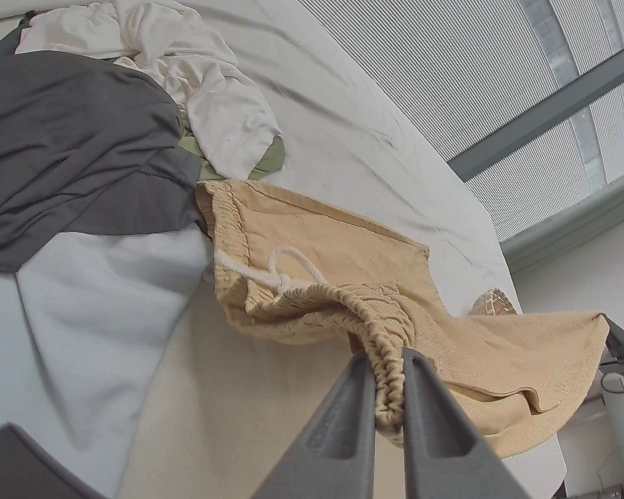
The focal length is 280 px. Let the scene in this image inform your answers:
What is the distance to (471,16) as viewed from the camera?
76.6cm

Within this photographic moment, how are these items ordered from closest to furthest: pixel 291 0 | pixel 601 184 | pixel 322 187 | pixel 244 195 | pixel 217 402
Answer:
pixel 217 402
pixel 244 195
pixel 322 187
pixel 291 0
pixel 601 184

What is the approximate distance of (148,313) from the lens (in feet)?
0.678

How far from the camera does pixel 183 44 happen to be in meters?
0.263

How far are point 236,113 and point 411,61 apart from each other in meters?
1.065

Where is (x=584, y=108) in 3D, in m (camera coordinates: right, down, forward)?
(1.377, -0.703, 0.839)

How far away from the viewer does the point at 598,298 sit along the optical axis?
122.6 cm

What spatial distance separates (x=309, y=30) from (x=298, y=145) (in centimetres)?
56.8

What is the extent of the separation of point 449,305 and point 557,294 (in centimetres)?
172.1

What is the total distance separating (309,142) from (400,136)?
20.74 inches

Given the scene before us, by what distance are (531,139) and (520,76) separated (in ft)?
1.103

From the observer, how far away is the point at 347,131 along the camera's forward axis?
0.570 metres

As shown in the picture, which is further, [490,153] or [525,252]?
[525,252]

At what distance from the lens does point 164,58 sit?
0.253 m

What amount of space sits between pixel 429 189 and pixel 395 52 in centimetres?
68.9

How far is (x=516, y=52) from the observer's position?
2.705 feet

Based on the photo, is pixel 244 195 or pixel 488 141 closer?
pixel 244 195

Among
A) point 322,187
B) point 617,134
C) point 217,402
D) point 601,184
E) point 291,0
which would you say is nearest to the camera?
point 217,402

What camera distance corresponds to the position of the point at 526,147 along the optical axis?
109.7cm

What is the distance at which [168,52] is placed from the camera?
255 mm

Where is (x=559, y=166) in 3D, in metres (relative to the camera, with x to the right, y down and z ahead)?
(1.422, -0.453, 1.131)

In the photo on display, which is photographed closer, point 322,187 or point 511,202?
point 322,187

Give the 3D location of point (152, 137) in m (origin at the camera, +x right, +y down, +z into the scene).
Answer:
(-0.146, -0.092, 0.223)
